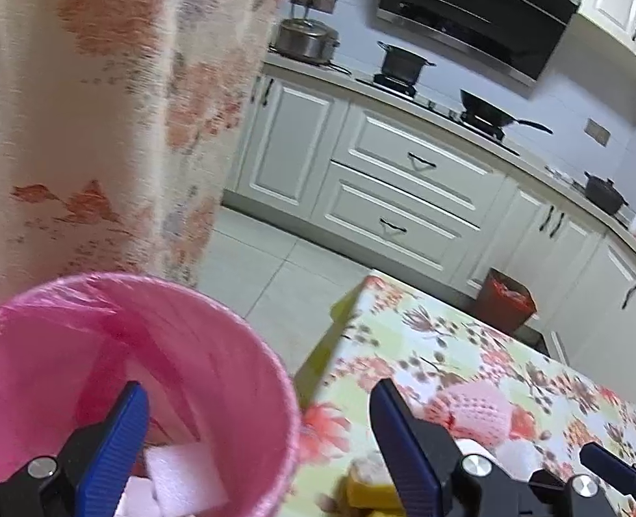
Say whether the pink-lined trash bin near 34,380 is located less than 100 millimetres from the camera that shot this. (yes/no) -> no
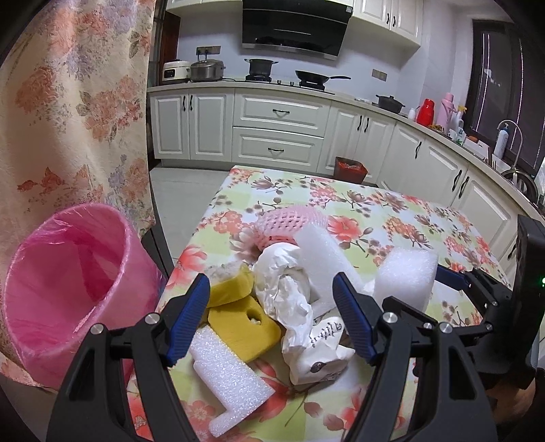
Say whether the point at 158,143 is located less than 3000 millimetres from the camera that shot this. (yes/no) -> yes
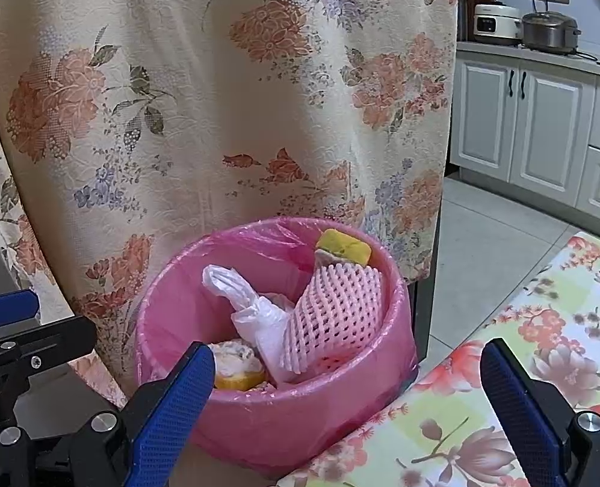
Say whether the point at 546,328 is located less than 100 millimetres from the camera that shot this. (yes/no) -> no
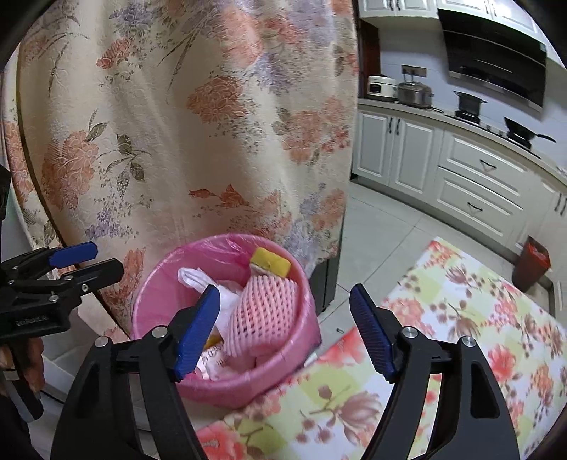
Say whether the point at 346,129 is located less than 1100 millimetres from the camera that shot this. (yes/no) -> yes
